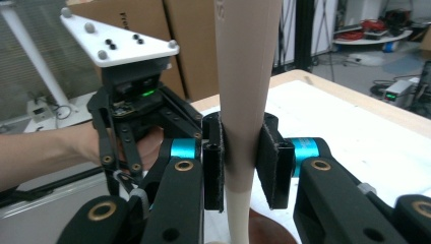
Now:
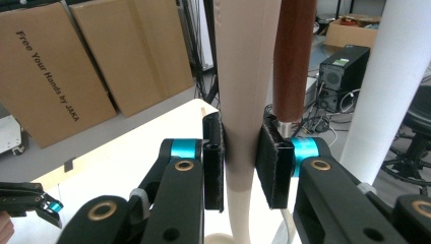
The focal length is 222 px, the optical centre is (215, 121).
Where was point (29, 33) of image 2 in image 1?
[129, 14]
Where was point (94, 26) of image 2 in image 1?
[181, 12]
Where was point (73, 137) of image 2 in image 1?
hidden
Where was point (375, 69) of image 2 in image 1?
out of view
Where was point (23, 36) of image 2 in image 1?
[125, 17]
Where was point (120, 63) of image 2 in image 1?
[198, 49]
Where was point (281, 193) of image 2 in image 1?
on the gripper
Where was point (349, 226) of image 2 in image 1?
on the gripper
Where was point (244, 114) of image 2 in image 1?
moved
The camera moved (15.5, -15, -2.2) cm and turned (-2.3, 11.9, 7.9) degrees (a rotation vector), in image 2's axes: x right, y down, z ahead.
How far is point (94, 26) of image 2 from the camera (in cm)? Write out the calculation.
In image 1: (181, 12)
Lens distortion: small
With the camera's turn undone = (181, 12) rotated by (2.3, -11.9, -7.9) degrees = (113, 3)
Parallax in y = 3 - 26 = -23 px
Pixels from centre = 3 - 121 = -118 px
Depth = (focal length * move down - pixels from centre * move ahead) / parallax = (222 * (-15) - (-118) * (-2.2)) / (-23) = (-3330 - 259.6) / (-23) = -3589.6 / (-23) = 156.1 cm
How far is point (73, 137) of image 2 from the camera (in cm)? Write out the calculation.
In image 1: hidden, so can't triangulate
Depth ≈ 179.5 cm
